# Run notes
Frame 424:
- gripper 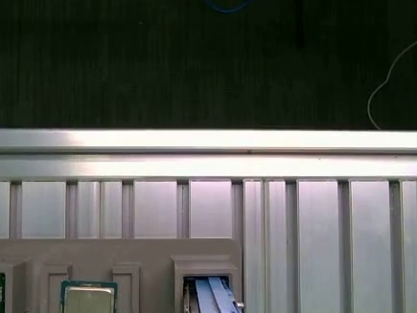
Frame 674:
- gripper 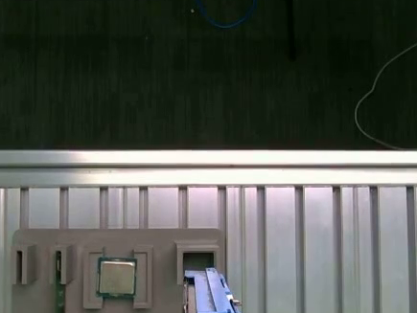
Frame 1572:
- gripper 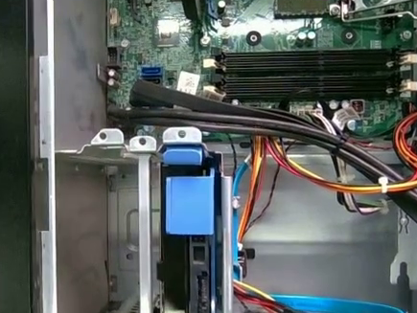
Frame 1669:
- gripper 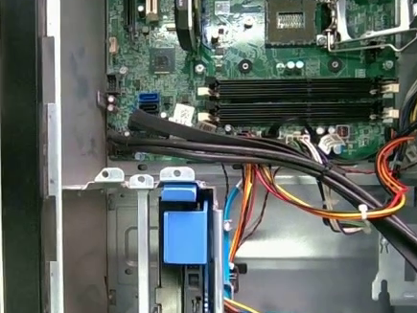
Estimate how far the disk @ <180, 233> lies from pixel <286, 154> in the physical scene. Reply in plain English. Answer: ~11cm
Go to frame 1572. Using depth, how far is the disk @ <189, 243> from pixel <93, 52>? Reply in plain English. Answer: Roughly 19cm in a straight line.
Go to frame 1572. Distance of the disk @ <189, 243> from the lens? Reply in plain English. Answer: Roughly 17cm.
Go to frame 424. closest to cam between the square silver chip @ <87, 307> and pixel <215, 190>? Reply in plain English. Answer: Should be the square silver chip @ <87, 307>.
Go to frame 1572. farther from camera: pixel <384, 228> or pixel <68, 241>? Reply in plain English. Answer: That would be pixel <384, 228>.
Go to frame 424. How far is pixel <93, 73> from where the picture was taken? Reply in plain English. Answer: The camera is 109cm from pixel <93, 73>.
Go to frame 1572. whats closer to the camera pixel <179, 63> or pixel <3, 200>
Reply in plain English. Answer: Pretty sure it's pixel <3, 200>.
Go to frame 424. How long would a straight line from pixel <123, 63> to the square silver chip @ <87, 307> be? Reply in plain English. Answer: ~95cm
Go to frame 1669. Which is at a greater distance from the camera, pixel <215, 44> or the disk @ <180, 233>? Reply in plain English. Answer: The farther one is pixel <215, 44>.
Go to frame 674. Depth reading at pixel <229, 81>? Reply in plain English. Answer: Roughly 125cm.
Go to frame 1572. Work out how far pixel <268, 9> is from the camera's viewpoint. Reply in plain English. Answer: Pixel <268, 9> sits about 32cm away.
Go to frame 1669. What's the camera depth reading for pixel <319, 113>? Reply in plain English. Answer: Roughly 32cm.
